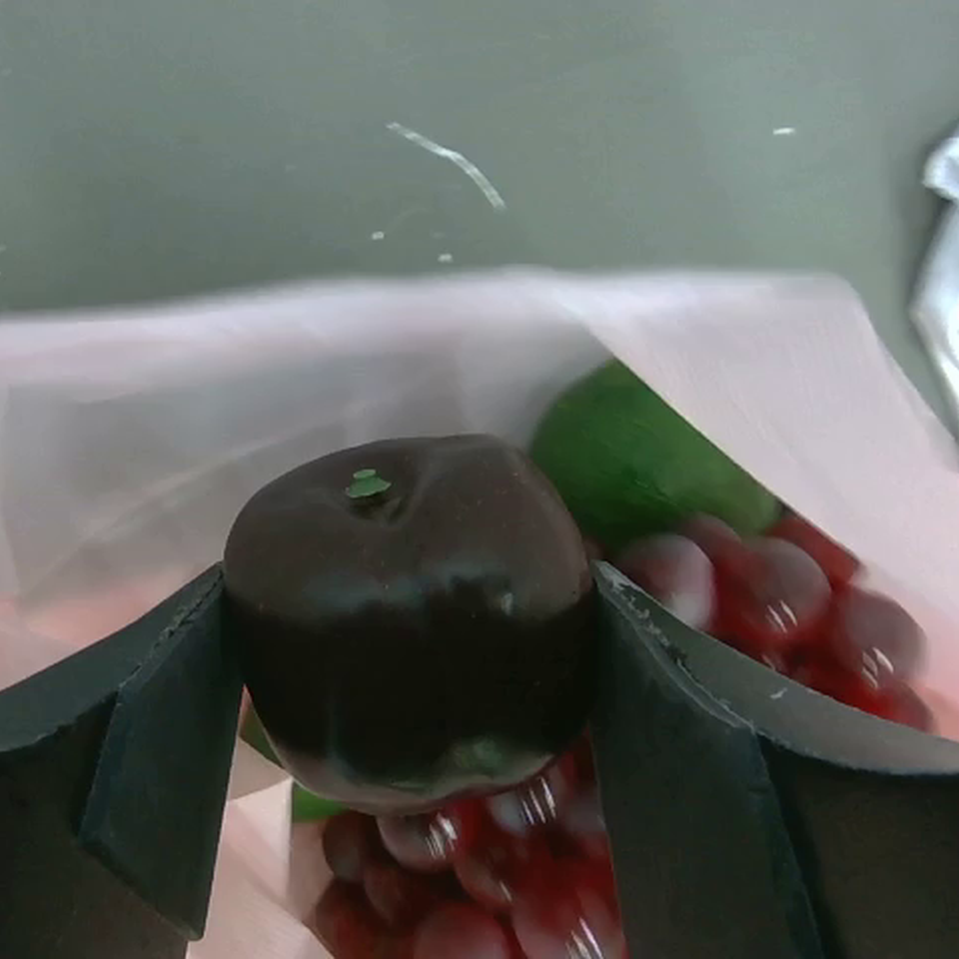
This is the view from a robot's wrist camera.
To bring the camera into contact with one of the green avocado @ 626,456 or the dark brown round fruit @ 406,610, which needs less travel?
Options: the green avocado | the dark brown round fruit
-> the dark brown round fruit
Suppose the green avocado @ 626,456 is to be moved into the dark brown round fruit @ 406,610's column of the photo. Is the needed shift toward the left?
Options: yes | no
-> yes
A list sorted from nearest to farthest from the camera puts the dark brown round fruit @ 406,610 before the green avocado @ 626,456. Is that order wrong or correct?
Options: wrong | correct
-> correct
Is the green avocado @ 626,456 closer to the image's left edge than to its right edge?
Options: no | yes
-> no
